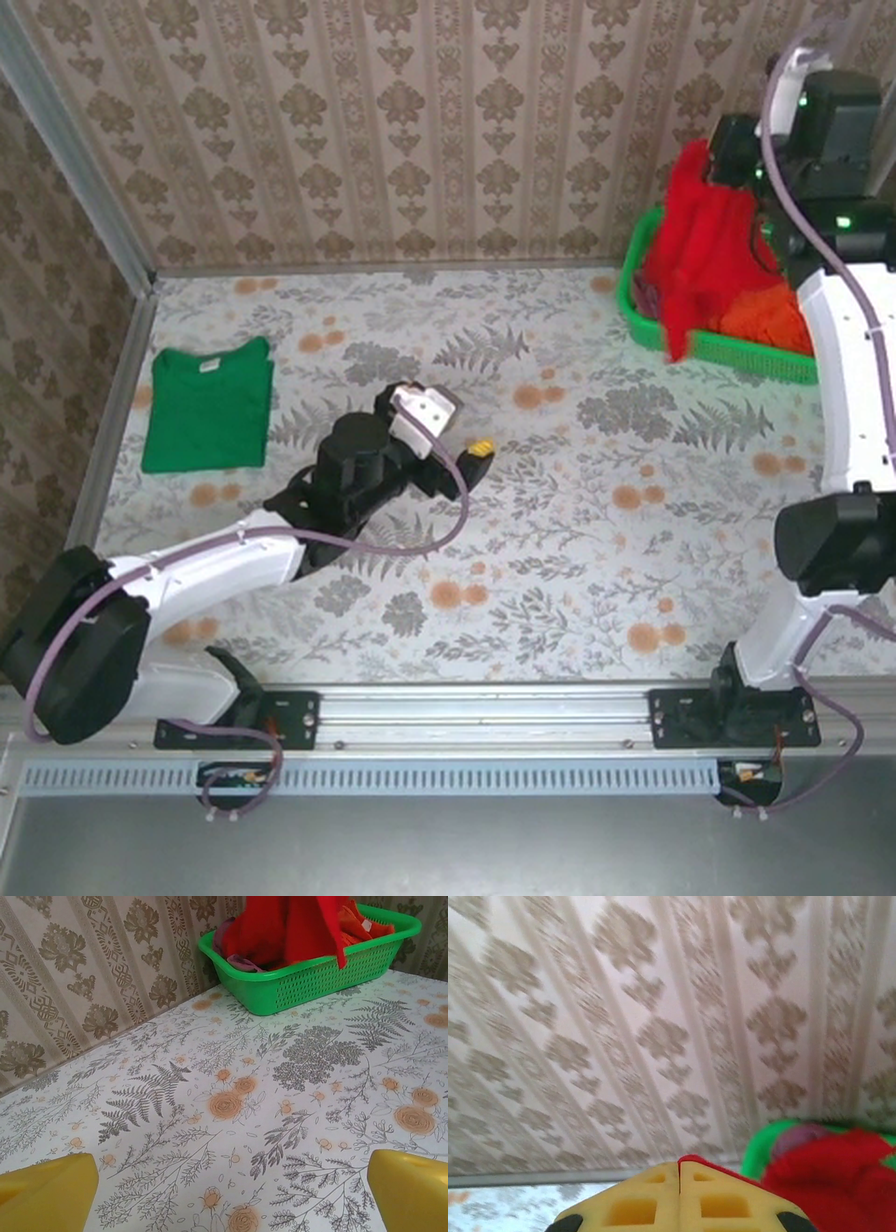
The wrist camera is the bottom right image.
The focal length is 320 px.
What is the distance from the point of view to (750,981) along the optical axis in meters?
0.335

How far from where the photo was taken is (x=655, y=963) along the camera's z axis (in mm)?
332

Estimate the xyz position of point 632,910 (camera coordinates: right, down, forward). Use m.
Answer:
(-0.038, -0.147, 0.296)

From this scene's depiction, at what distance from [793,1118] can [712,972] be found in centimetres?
28.0

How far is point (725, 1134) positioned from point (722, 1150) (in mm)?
52

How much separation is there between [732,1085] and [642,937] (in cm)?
23.8

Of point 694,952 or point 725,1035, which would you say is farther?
point 725,1035

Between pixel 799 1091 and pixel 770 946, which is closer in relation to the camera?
pixel 770 946

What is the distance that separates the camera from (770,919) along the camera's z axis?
289 millimetres

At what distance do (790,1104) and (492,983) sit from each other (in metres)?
0.431

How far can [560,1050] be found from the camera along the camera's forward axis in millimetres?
438

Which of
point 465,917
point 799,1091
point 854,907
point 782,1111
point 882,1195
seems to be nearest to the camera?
point 854,907

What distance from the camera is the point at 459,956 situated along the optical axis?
35.1 centimetres

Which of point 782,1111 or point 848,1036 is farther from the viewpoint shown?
point 782,1111

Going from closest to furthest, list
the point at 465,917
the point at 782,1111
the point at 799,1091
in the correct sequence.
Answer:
the point at 465,917 → the point at 799,1091 → the point at 782,1111

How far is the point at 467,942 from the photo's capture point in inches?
13.26

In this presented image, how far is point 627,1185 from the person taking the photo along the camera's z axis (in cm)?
7.6

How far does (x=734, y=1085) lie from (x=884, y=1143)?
19.8 centimetres

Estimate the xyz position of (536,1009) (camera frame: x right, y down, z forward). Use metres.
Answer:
(-0.170, -0.069, 0.392)

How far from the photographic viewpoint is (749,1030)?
1.248 feet

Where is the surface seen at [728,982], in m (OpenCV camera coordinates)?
(0.061, -0.089, 0.339)

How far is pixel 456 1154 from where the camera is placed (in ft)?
2.266

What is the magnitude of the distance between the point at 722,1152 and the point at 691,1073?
8.13 inches
